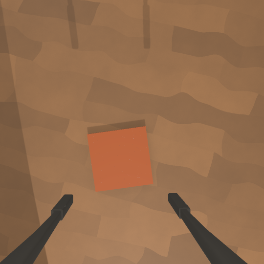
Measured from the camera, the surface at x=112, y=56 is 0.23 m away.
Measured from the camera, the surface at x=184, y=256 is 0.25 m away.
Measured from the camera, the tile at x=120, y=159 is 0.23 m away.
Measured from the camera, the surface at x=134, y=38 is 0.23 m away.
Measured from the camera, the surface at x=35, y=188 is 0.23 m away.
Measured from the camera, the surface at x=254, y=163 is 0.26 m away.
